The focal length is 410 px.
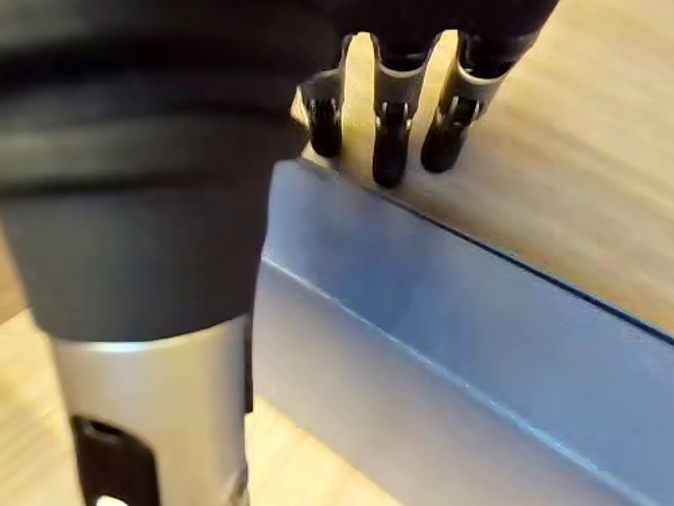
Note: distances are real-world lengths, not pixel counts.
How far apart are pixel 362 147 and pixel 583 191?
0.083 m

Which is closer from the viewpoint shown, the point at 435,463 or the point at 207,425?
the point at 207,425

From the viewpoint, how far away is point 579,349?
110 millimetres

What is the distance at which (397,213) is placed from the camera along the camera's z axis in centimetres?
12.5

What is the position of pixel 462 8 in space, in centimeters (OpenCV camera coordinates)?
(2.3, -4.4, 7.4)

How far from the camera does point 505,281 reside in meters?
0.117

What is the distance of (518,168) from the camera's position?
0.507 feet

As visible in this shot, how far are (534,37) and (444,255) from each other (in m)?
0.058

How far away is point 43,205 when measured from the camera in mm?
48

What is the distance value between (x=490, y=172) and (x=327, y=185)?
0.222 feet

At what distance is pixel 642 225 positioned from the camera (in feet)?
0.474

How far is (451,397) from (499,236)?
7.1cm

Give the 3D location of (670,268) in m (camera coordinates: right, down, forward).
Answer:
(0.117, 0.005, 0.144)

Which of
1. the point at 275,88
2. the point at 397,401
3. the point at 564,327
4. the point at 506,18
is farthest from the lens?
the point at 397,401

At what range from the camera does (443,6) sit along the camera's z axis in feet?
0.236

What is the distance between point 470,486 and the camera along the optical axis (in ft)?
0.497

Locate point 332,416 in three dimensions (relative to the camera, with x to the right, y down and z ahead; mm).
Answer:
(-2, 79, 196)

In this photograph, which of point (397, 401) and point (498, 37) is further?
point (397, 401)

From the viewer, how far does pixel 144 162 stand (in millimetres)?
46

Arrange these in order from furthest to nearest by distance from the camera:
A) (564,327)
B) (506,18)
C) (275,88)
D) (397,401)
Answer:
1. (397,401)
2. (564,327)
3. (506,18)
4. (275,88)

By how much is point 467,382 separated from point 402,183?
8.3 centimetres

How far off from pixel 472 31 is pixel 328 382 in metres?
0.135
